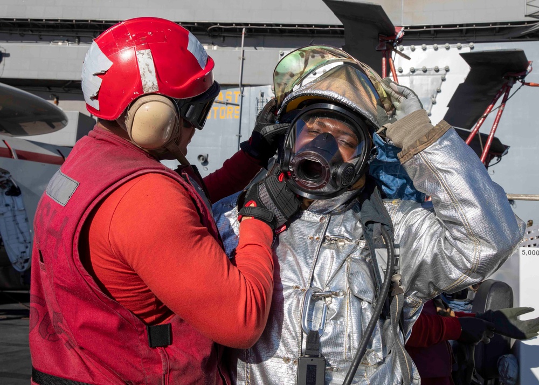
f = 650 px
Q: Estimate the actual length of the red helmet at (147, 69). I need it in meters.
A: 0.250
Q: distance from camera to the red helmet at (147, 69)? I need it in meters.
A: 1.231
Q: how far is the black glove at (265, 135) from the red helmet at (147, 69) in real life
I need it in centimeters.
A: 44.3
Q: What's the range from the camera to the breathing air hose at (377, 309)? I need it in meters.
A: 1.258
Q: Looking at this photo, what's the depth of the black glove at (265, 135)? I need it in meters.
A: 1.605
